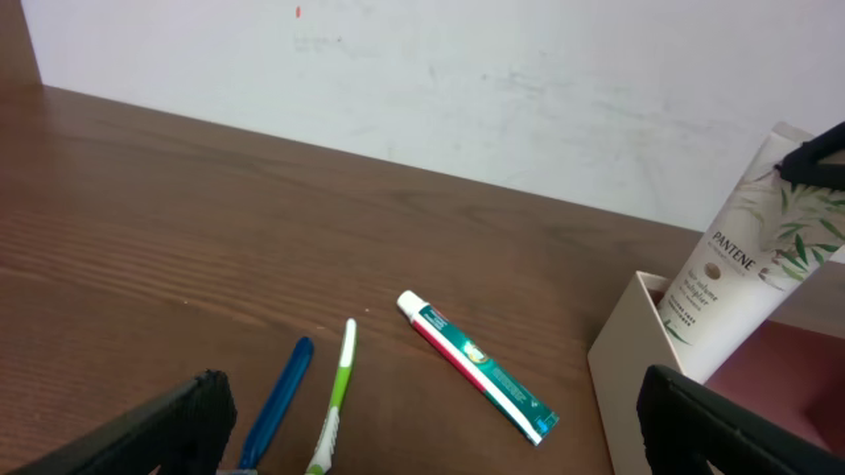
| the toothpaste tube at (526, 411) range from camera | 11.3 in. |
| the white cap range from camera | 13.5 in. |
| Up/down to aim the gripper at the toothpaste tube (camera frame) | Down. |
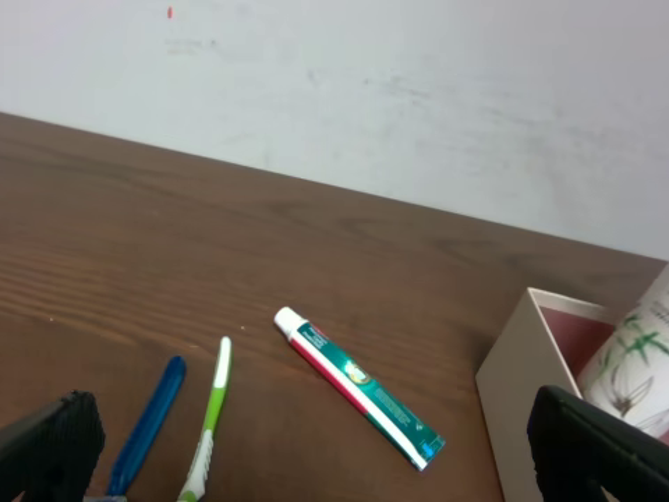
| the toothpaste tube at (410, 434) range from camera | 11.3 in. |
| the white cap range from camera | 13.4 in. |
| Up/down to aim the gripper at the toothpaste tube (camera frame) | Down. |
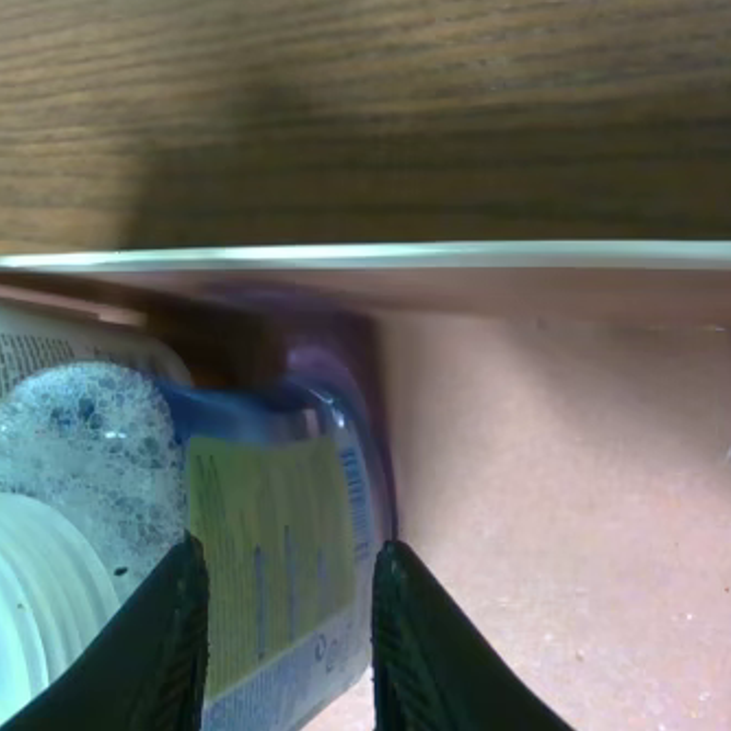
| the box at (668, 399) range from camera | 6.3 in. |
